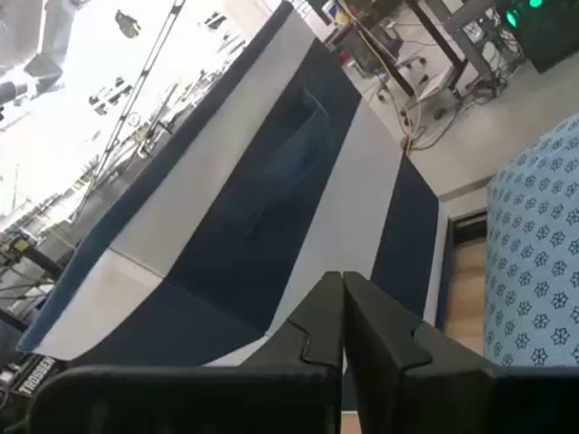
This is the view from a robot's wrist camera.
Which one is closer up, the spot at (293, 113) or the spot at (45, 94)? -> the spot at (293, 113)
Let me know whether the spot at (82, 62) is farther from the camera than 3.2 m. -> yes
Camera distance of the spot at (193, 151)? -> 0.22 m
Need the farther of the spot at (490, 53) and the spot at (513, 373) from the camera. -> the spot at (490, 53)
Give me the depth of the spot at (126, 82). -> 4.82 m
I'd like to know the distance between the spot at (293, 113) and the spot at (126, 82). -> 5.19 m
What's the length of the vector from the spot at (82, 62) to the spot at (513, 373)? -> 5.44 m
